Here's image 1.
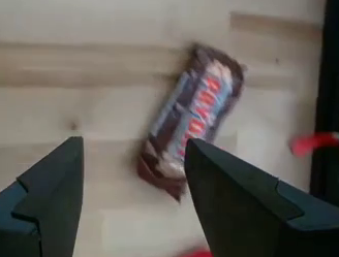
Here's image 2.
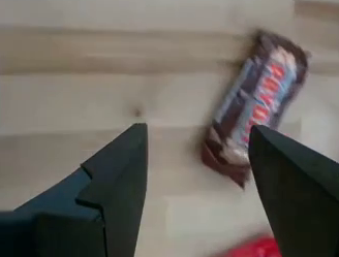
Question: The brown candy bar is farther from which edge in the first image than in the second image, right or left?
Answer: right

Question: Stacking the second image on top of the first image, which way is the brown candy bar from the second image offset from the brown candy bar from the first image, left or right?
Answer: right

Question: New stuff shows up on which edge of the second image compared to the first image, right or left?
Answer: left

